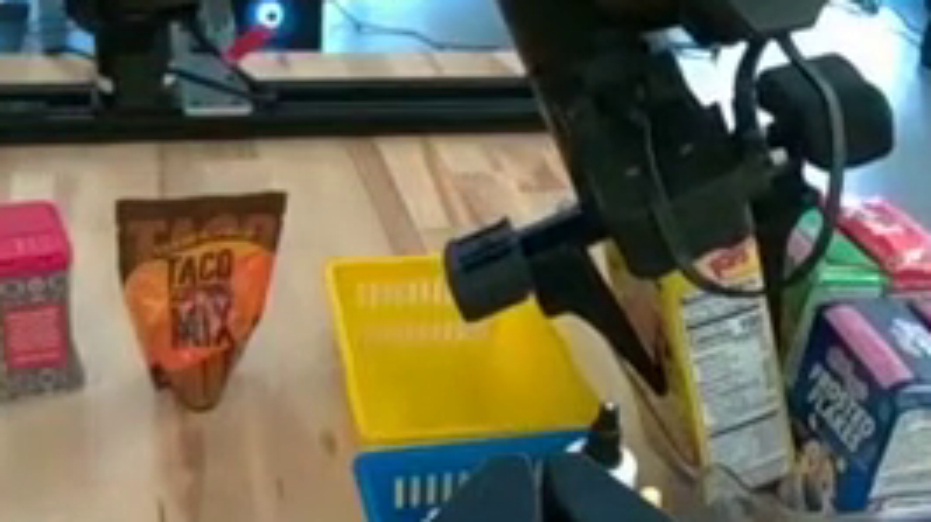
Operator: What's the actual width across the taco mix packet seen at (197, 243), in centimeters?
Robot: About 6.8 cm.
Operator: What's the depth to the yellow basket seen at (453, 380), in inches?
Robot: Its depth is about 24.5 in.
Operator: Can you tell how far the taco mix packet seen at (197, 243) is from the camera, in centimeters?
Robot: About 54.5 cm.
